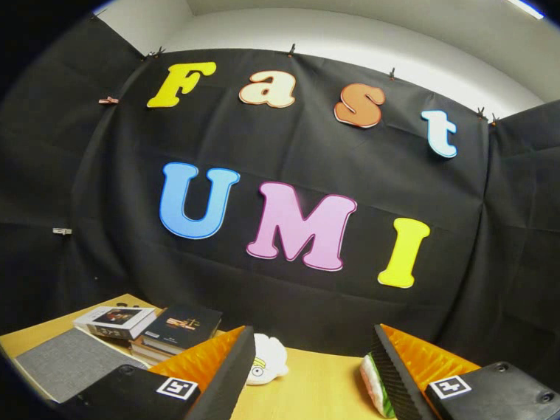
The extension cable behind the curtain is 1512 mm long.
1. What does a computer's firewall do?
It monitors network traffic and blocks connections that aren't allowed.
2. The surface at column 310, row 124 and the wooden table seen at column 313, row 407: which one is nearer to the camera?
wooden table seen at column 313, row 407
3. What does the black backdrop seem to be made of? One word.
Fabric
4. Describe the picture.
Colourful letters spelling "Fast UMI" hang on a black cloth behind a table with books, a white soft toy and two gripper fingers.
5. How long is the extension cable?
1512 mm
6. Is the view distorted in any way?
Yes, wide-angle fisheye curving
